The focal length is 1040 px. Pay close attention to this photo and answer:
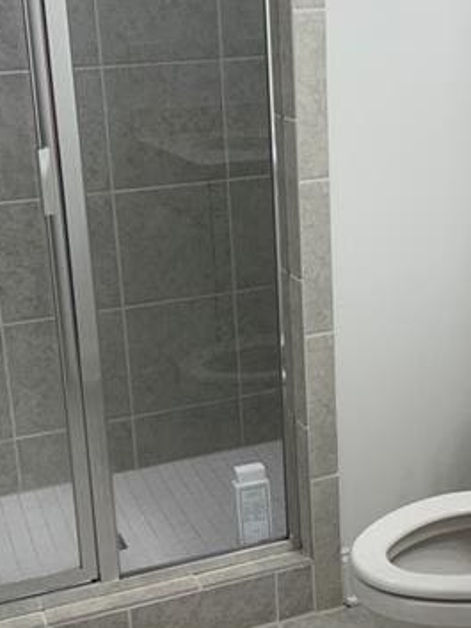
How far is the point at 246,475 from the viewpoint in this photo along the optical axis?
2411 millimetres

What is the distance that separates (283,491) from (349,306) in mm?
481

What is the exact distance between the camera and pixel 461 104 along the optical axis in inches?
87.7

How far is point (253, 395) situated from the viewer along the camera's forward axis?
2399 millimetres

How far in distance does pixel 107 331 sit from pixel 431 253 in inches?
29.0

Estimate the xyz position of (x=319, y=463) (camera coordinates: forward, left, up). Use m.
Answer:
(2.33, -0.19, -0.33)

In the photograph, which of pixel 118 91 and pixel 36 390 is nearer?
pixel 118 91

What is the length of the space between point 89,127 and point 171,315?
1.50 ft

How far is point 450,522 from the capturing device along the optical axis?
203 centimetres

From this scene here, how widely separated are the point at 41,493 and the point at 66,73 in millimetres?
1007

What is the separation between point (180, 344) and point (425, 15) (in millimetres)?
890

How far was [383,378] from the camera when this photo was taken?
2.35 m

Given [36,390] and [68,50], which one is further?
[36,390]

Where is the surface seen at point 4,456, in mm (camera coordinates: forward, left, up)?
(2600, 568, -349)

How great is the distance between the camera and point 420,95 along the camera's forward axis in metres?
2.19

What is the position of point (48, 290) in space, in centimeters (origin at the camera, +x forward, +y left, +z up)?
(232, 41, 5)

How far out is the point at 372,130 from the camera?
2.18 m

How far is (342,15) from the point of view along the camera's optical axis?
209cm

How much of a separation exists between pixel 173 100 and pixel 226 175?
197 mm

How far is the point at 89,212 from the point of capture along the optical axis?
7.13 ft
